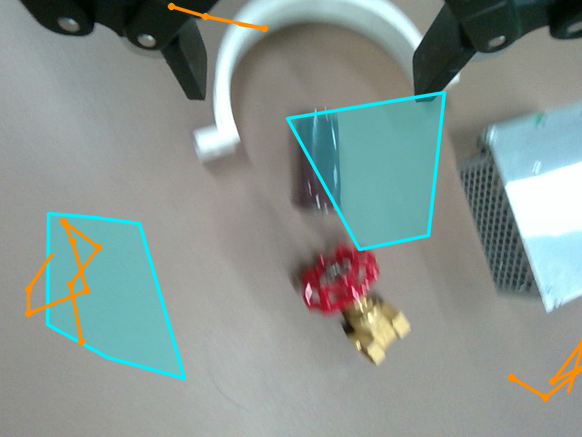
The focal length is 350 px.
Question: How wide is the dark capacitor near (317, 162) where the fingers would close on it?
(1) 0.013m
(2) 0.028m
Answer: (2) 0.028m

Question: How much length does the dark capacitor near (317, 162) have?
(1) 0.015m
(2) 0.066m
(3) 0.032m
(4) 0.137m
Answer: (2) 0.066m

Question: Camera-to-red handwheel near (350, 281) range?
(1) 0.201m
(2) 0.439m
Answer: (1) 0.201m

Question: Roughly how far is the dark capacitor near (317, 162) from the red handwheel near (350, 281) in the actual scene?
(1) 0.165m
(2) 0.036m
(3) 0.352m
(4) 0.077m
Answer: (4) 0.077m

